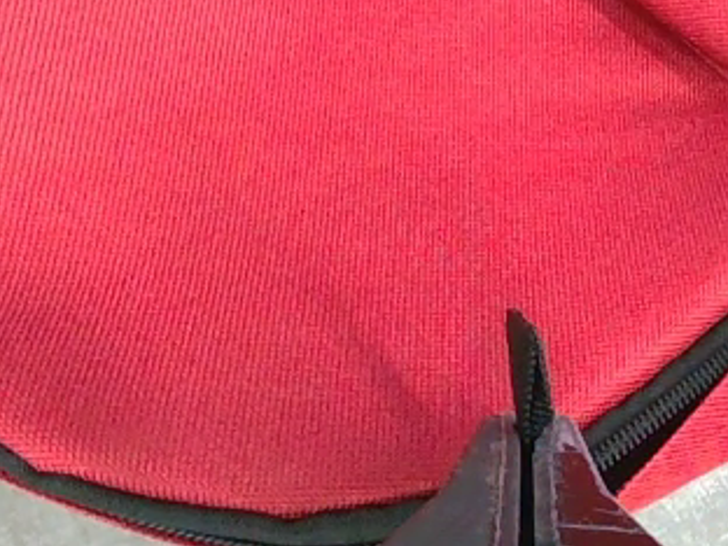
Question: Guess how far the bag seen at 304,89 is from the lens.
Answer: About 0.192m

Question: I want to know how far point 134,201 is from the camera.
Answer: About 0.183m

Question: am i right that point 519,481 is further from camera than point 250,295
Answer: No

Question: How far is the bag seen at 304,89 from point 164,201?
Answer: About 0.036m

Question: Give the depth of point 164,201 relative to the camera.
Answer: About 0.184m

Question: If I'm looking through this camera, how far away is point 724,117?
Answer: About 0.192m

